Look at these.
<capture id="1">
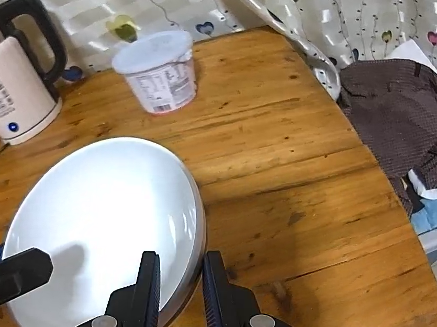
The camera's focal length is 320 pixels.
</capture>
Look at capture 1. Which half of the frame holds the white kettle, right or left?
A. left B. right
A.

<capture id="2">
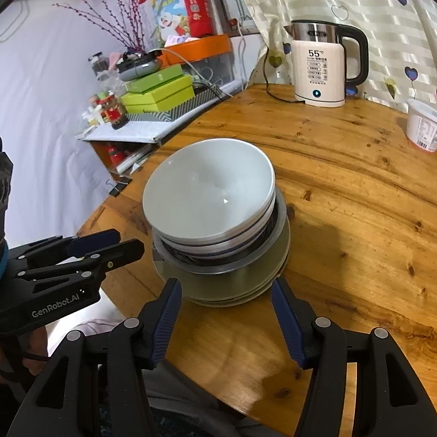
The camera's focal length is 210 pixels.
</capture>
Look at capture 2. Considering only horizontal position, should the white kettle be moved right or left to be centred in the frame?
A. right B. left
B.

